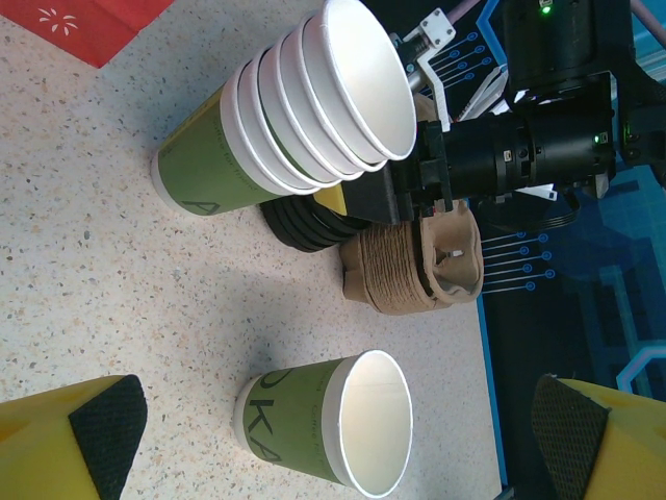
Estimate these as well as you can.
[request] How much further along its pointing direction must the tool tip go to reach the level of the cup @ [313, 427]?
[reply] 10.0 centimeters
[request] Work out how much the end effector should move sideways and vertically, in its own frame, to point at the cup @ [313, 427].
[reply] left: 1.5 centimeters, down: 13.2 centimeters
